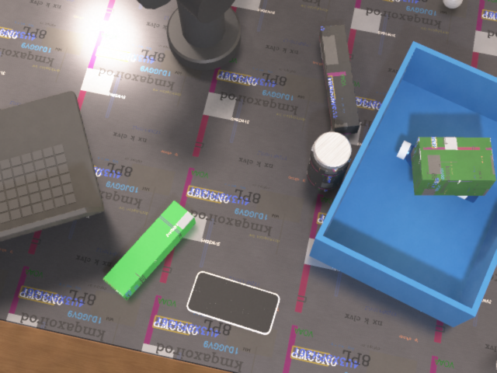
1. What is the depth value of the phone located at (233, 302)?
roughly 45.9 inches
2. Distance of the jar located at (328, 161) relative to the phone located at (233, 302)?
roughly 11.0 inches
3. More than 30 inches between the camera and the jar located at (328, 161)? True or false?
true
